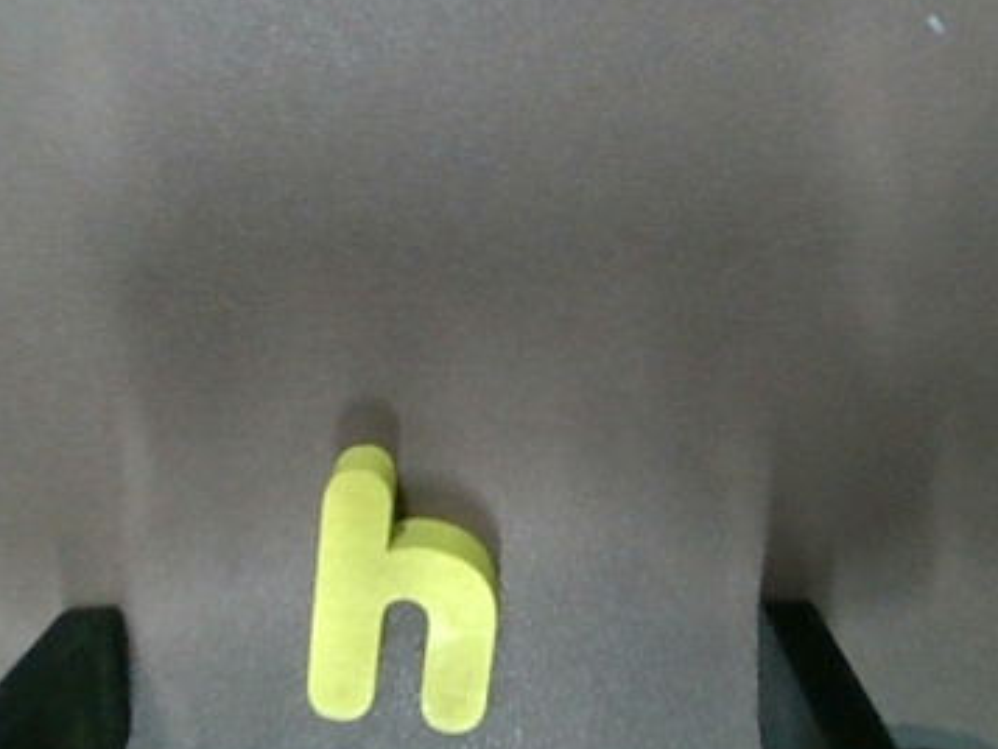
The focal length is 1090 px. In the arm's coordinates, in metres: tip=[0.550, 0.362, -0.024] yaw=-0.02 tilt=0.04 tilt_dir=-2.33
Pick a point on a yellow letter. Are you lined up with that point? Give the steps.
Yellow letter: at (375, 565)
Going straight down, the gripper lands at: (443, 621)
Gap right in the image ≈ -0.005 m
Gap up in the image ≈ 0.023 m
Image right, in the arm's axes = (cos(yaw), sin(yaw)) = (cos(-0.02), sin(-0.02)) = (1.000, -0.020)
Image up, in the arm's axes = (-sin(yaw), cos(yaw)) = (0.020, 1.000)
Move = gap right * image right + gap up * image up = -0.005 * (1.000, -0.020) + 0.023 * (0.020, 1.000) = (-0.005, 0.023) m
New position = tip + move = (0.550, 0.362) + (-0.005, 0.023) = (0.545, 0.385) m
Length of the move = sqrt((-0.005)^2 + 0.023^2) = 0.024 m
Lined up (within 0.02 m)? 0.024 >= 0.02, so no
